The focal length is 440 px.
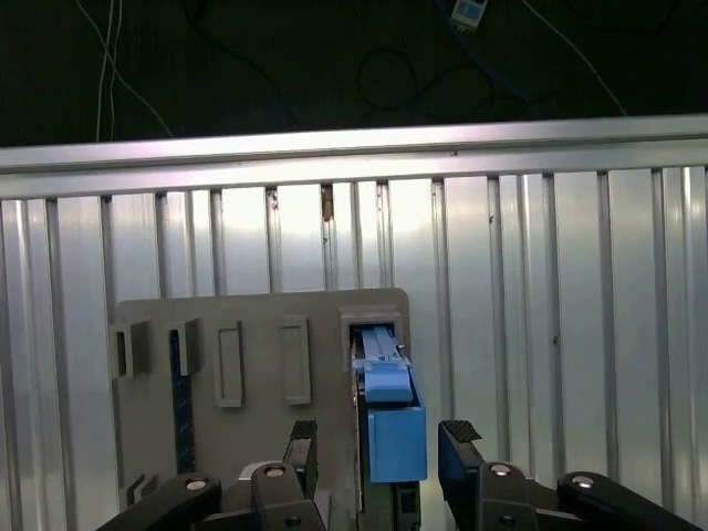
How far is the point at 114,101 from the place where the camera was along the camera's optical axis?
1133 millimetres

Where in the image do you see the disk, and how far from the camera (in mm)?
(393,433), 154 mm

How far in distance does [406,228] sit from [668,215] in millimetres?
189

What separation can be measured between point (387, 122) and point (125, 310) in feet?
3.112

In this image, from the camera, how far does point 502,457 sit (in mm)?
315

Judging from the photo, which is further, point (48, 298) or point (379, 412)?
point (48, 298)

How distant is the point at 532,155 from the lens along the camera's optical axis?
311 millimetres

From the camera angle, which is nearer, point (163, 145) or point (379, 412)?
point (379, 412)

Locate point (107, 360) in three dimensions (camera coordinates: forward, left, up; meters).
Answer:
(0.313, 0.175, -0.064)

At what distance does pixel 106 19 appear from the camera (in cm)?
113.2

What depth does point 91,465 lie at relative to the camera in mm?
315

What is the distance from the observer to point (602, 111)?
3.686ft

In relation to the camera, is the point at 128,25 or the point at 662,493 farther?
the point at 128,25

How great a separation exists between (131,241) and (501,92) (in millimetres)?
1070

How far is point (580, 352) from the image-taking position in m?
0.313

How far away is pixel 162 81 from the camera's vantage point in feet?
3.709

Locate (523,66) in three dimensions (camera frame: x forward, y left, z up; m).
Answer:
(1.122, -0.444, 0.524)

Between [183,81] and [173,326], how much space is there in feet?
3.438
